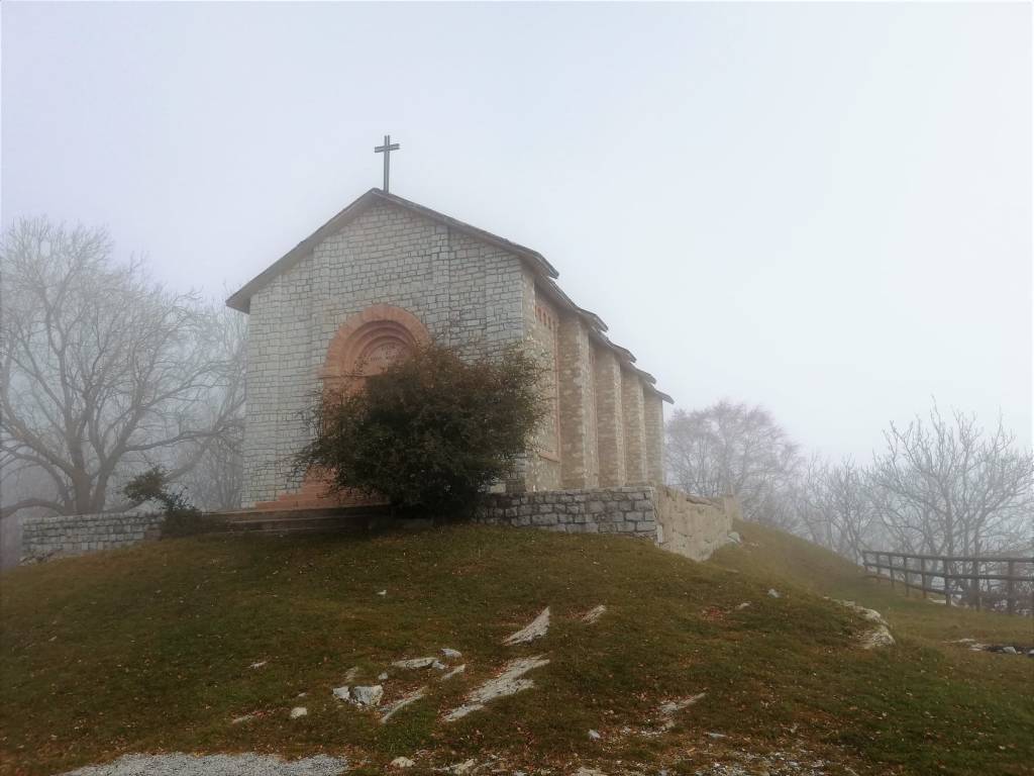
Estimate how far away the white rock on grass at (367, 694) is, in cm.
743.8
